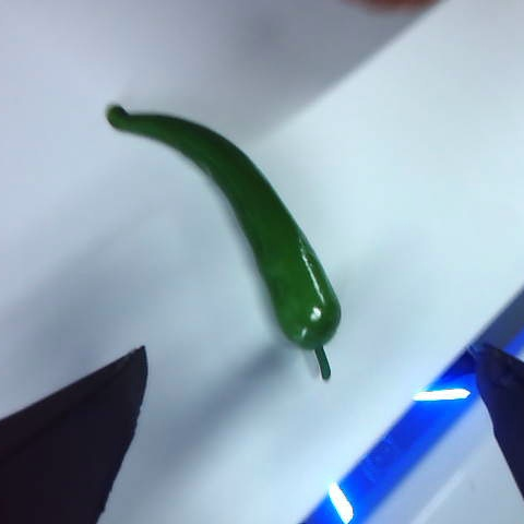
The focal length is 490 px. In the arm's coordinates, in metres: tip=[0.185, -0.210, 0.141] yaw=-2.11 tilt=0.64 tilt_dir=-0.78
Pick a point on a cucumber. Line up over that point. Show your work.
Cucumber: pixel (246, 218)
Going straight down, the gripper lands at: (273, 378)
Error right in the picture: about -0.017 m
Error up in the picture: about 0.075 m
Picture right, in the arm's axes = (cos(yaw), sin(yaw)) = (cos(-2.11), sin(-2.11)) = (-0.513, -0.858)
Picture up, in the arm's axes = (-sin(yaw), cos(yaw)) = (0.858, -0.513)
Move = error right * picture right + error up * picture up = -0.017 * (-0.513, -0.858) + 0.075 * (0.858, -0.513) = (0.073, -0.024) m
New position = tip + move = (0.185, -0.210) + (0.073, -0.024) = (0.258, -0.234) m
Distance to move = sqrt(0.073^2 + (-0.024)^2) = 0.077 m
Lined up already (within 0.02 m)? 0.077 >= 0.02, so no
